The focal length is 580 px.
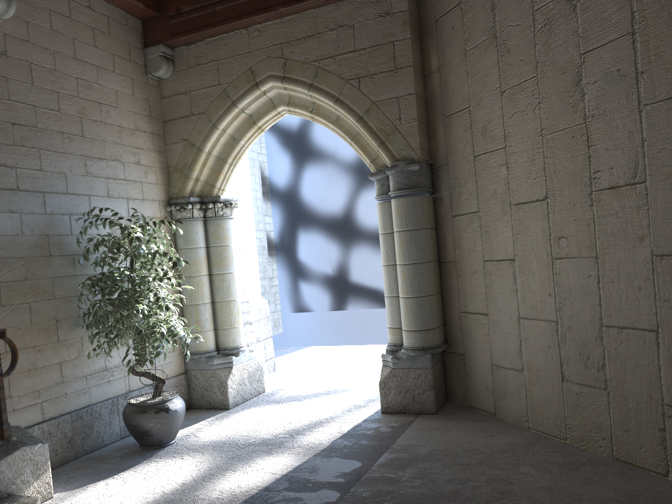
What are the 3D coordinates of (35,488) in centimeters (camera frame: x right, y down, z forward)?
(-156, 108, 301)

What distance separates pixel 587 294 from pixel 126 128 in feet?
11.2

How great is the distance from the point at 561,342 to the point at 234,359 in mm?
2631

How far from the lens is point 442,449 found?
3320 millimetres

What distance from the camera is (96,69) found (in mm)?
4149

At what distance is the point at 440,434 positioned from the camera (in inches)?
141

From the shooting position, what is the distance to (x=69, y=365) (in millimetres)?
3758

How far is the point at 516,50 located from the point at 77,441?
3606 millimetres

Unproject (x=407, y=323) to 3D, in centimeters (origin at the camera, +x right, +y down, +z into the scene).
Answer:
(50, 31, 406)

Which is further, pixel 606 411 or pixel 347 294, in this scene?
pixel 347 294

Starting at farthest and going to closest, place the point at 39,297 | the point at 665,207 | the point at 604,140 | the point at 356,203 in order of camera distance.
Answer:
the point at 356,203 > the point at 39,297 > the point at 604,140 > the point at 665,207

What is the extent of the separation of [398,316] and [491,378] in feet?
2.64

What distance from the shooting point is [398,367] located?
4.10 meters

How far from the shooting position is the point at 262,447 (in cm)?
364

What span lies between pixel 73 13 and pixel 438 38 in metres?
2.51

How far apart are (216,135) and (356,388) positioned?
2.40 m

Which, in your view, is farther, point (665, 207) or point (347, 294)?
point (347, 294)

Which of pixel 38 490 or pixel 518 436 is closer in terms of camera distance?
pixel 38 490

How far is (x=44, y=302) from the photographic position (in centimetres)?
362

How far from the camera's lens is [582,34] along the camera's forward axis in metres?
2.86

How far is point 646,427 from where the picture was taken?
2.74 m

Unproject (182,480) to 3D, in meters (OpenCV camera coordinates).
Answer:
(-0.84, 1.11, 3.19)

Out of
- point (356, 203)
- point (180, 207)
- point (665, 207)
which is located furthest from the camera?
point (356, 203)
